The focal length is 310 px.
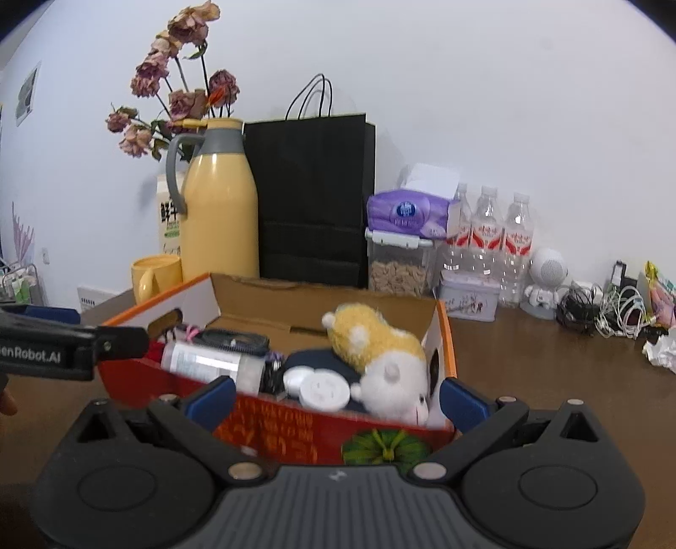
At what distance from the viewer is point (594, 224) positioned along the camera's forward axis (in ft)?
1.58

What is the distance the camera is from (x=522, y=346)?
0.41 metres

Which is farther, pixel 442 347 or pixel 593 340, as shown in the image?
pixel 593 340

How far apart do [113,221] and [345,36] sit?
0.89m

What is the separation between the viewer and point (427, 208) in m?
0.44

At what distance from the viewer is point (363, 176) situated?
1.587 feet

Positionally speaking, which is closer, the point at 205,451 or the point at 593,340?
the point at 205,451

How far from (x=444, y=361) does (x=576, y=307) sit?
44.7 centimetres

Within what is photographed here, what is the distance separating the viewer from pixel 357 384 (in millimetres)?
252

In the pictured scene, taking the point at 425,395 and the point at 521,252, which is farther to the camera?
the point at 521,252

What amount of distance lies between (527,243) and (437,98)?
1.080ft

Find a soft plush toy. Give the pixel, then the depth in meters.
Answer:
[380,350], 0.277 meters

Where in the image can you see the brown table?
(549, 380)

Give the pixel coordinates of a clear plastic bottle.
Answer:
[207,363]

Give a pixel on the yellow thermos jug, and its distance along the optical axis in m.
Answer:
(219, 211), 0.438 m

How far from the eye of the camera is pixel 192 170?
421 mm

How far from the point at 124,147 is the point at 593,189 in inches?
37.25

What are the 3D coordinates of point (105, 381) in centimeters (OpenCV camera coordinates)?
(-23.6, 7.8, 24.7)

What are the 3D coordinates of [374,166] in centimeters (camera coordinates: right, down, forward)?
(6.5, -25.6, 53.9)

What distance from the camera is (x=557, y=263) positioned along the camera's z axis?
0.48 m

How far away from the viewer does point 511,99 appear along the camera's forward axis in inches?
17.76

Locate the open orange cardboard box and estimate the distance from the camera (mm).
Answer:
(445, 338), 272 mm
